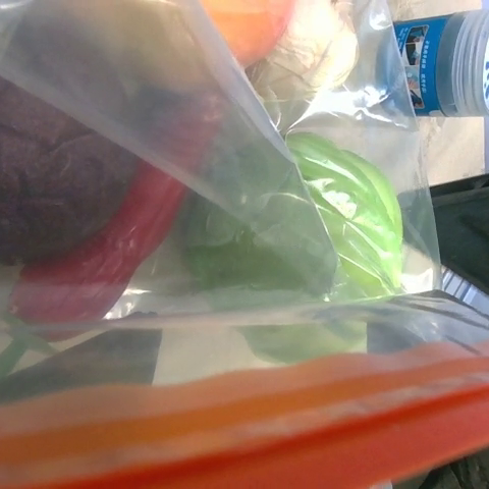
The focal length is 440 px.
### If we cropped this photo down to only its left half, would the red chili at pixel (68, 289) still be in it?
Yes

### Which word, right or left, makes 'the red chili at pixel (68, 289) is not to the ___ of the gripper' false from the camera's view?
Left

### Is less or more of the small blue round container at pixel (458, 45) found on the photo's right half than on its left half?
More

